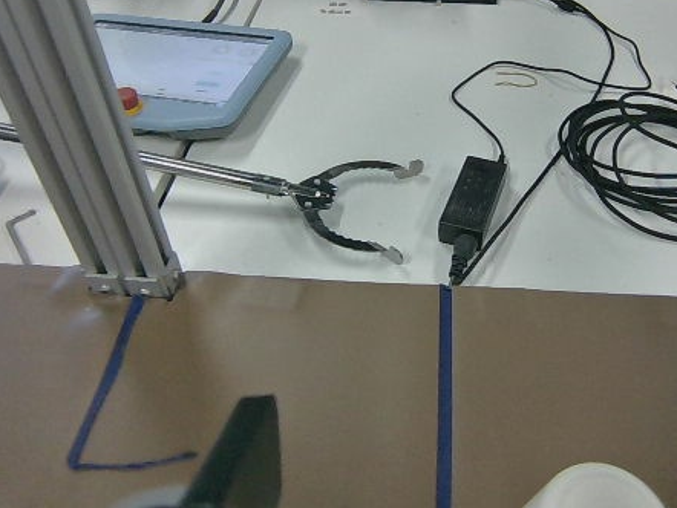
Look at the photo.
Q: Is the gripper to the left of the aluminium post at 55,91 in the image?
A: No.
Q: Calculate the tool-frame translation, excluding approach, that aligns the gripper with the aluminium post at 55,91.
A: Left by 24.3 cm, then up by 6.5 cm.
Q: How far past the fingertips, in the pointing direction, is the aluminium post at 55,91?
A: 27.5 cm.
